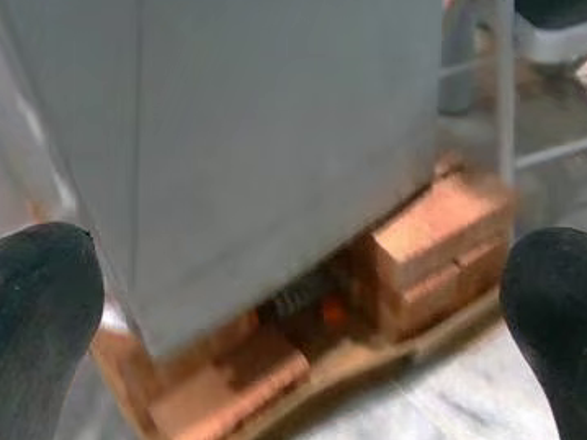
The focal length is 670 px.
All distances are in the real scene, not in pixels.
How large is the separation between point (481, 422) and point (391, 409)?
0.374ft

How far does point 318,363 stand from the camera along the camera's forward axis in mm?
930

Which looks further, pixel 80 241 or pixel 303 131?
pixel 303 131

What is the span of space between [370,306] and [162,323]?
35.0 centimetres

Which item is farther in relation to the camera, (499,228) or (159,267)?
(499,228)

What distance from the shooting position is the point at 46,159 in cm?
54.1

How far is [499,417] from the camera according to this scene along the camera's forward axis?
869 millimetres

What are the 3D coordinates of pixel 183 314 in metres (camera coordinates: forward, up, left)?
(0.701, -0.100, 0.115)

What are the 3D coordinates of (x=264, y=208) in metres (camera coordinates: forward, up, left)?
(0.698, 0.012, 0.031)

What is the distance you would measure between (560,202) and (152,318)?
74.8 cm

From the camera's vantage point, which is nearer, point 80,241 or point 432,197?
point 80,241

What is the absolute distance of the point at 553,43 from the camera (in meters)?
0.822

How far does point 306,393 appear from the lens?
0.843 m

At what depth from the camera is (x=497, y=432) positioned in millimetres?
856

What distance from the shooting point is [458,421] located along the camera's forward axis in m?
0.870

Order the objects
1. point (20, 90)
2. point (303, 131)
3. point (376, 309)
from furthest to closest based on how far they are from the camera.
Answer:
point (376, 309) → point (303, 131) → point (20, 90)

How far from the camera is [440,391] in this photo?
89.8 cm

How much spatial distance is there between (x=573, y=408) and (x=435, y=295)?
824 mm

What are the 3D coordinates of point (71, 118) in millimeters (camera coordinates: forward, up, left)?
(501, 77, 169)

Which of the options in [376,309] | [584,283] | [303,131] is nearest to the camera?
[584,283]

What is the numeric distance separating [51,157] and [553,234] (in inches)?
19.14

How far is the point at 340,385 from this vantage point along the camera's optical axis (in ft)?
2.881

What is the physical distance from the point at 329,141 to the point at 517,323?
626mm
